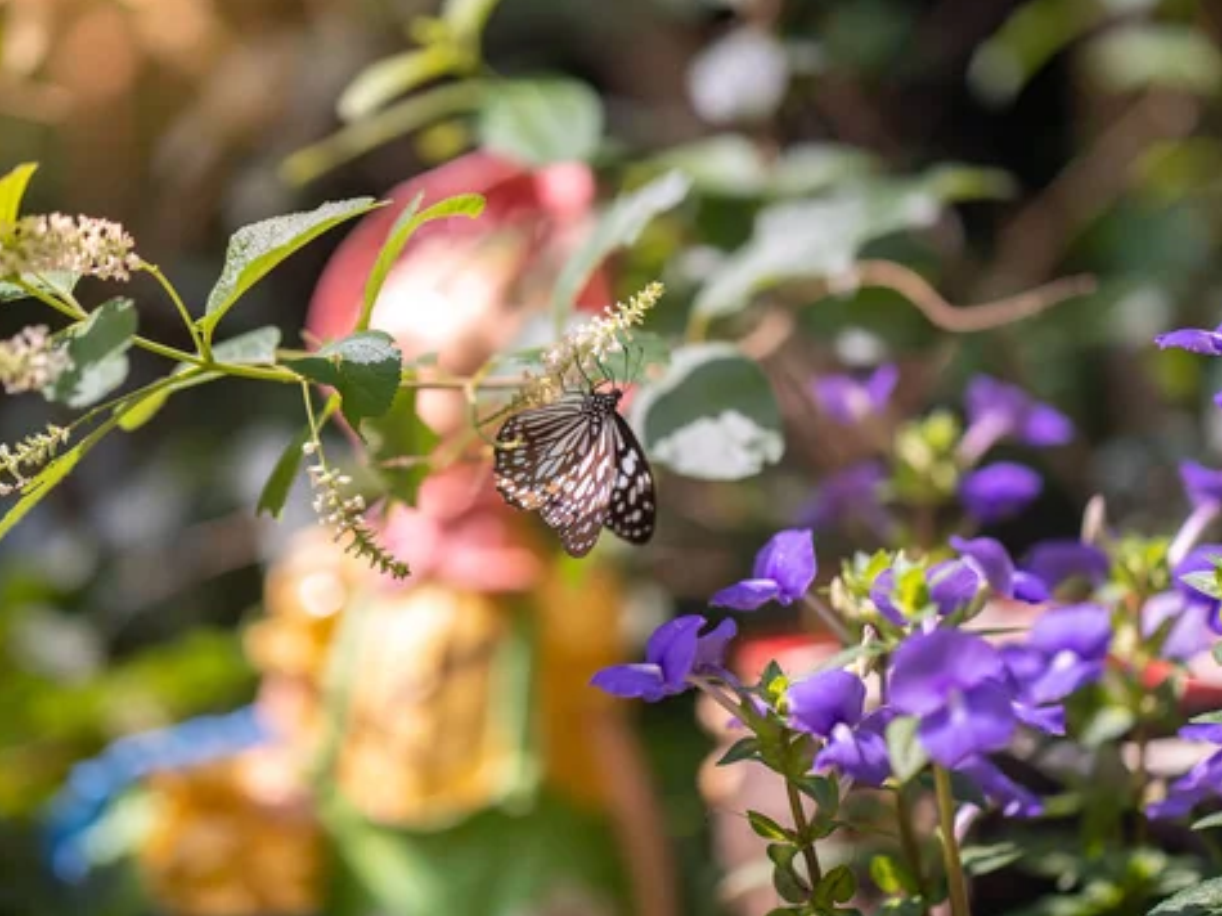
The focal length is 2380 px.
Depth comparison of the green leaf at (x=821, y=235) and the sunlit leaf at (x=273, y=248): the farther is the green leaf.
The picture puts the spot at (x=423, y=639) at a depth of four feet.
The camera is separated from the spot at (x=273, y=829) by four feet.
